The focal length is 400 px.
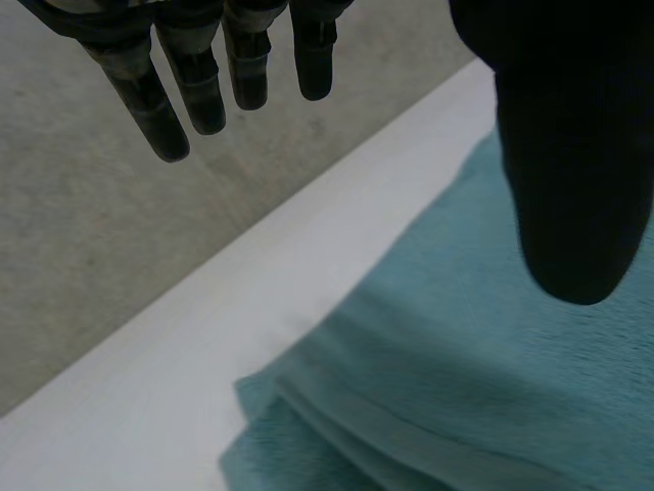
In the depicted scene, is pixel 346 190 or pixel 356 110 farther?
pixel 356 110

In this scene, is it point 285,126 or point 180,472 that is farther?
point 285,126

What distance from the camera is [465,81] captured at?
2.538 ft

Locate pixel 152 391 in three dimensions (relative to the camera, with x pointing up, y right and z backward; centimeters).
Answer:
(-14.0, -17.2, -39.1)

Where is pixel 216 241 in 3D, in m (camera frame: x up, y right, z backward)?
(0.011, -0.179, -0.644)

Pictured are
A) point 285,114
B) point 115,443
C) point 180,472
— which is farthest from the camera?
point 285,114

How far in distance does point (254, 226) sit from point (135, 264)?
18.6cm

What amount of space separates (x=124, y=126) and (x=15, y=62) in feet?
0.441

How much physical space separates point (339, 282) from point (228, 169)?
1.121ft

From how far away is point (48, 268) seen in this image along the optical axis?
538 millimetres

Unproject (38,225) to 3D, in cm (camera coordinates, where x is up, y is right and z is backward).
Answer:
(3.1, -38.4, -52.7)

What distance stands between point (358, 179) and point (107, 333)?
1.410 feet

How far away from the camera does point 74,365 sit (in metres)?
0.558

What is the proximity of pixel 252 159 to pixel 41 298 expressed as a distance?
361 mm

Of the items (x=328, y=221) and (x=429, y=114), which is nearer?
(x=328, y=221)

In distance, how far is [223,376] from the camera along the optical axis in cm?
35.7

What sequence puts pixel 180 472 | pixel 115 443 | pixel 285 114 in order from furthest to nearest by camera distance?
pixel 285 114
pixel 115 443
pixel 180 472

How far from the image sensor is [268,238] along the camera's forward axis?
57.5cm

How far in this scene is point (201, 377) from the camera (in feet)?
1.216

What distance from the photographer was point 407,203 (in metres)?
0.458

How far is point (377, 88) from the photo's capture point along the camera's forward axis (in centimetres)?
76.2

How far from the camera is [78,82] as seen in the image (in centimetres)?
52.9

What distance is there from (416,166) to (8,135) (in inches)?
20.56
